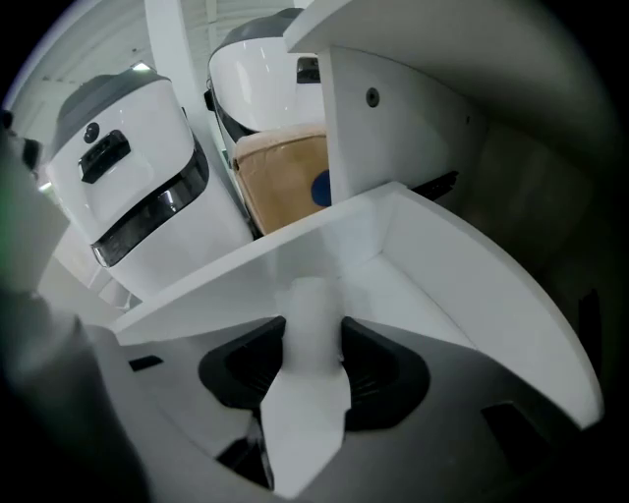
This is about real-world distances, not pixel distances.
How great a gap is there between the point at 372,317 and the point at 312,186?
19.4 cm

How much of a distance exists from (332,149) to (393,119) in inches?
2.24

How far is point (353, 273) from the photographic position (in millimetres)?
140

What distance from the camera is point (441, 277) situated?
0.101 metres

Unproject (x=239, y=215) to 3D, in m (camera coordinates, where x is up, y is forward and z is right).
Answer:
(0.145, 0.591, -0.328)

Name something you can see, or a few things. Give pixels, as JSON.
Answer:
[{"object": "open drawer", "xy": [462, 294]}]

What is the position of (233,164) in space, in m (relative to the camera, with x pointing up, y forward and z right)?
(0.110, 0.163, -0.106)

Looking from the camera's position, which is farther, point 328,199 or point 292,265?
point 328,199

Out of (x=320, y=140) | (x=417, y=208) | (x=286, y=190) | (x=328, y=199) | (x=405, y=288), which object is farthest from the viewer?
(x=328, y=199)

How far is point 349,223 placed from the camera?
0.106 m

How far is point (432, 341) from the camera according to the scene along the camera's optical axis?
0.336ft

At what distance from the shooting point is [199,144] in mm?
378

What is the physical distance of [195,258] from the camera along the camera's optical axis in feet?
1.420

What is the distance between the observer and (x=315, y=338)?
0.090 m

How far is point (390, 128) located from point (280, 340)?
0.179 meters

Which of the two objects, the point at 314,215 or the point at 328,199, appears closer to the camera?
the point at 314,215

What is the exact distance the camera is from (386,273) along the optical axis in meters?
0.135

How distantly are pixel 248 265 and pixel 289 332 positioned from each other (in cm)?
5.3
